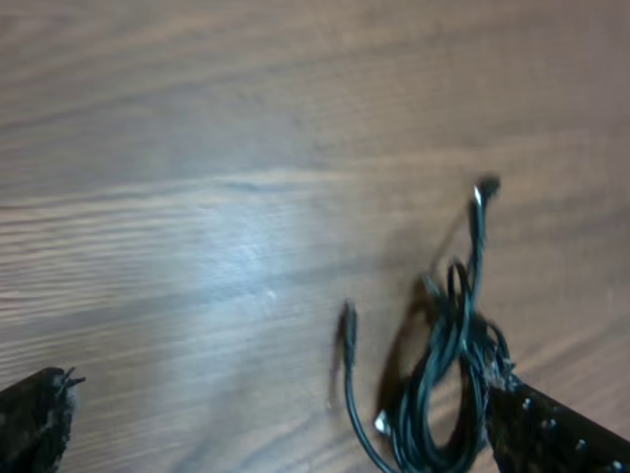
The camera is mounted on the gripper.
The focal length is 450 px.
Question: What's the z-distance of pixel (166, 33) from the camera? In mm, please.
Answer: 304 mm.

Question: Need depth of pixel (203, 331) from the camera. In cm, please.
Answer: 27 cm.

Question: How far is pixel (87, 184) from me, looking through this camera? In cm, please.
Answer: 27 cm.

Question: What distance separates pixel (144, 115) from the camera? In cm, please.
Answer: 29 cm.

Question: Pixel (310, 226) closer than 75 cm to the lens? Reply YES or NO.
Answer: YES.

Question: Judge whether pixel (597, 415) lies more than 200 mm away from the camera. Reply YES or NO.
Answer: YES.

